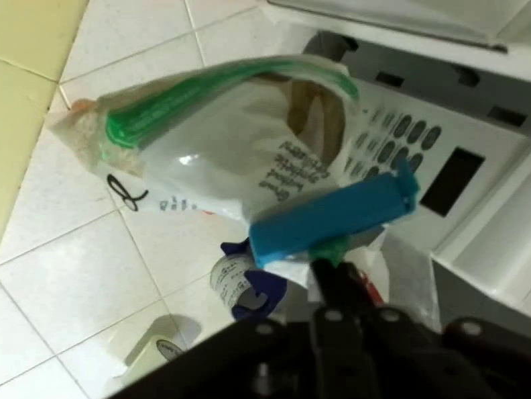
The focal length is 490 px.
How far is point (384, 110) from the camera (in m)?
0.320
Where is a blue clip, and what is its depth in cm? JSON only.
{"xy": [333, 215], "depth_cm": 15.8}
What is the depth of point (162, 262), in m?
0.460
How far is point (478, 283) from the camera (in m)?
0.252
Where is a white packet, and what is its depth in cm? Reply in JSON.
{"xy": [239, 140], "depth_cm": 15.4}
